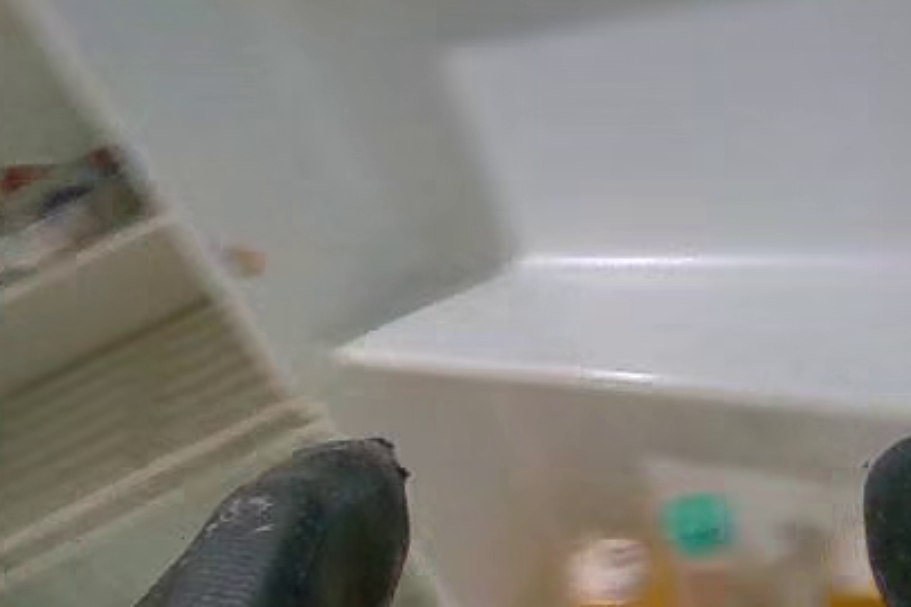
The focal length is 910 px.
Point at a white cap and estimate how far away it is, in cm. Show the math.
Position in the image: (608, 567)
Edges: (609, 538), (609, 603)
Apparent size = 603 - 538 = 65 px
Real size ≈ 3.5 cm
Depth = focal length · real size / apparent size = 910 · 3.5 / 65 = 49.0 cm
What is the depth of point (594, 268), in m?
0.384
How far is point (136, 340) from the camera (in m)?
0.838
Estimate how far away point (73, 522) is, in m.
0.657
